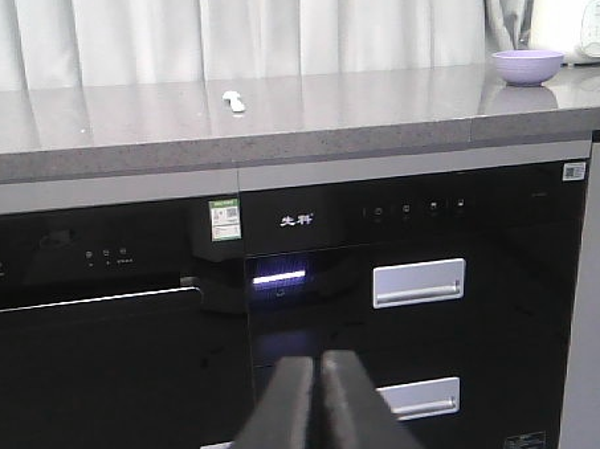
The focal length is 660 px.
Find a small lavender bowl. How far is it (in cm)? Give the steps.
Location: (526, 68)
Endpoints: (496, 67), (559, 67)
Span in the image = 559 - 496 = 63 px
Physical span ≈ 11.4 cm
Depth = focal length × physical span / span in the image = 660 × 11.4 / 63 = 119.4 cm
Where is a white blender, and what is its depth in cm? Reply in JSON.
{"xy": [584, 19], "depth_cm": 146.0}
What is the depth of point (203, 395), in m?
1.12
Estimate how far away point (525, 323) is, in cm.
120.9
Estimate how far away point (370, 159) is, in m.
1.03
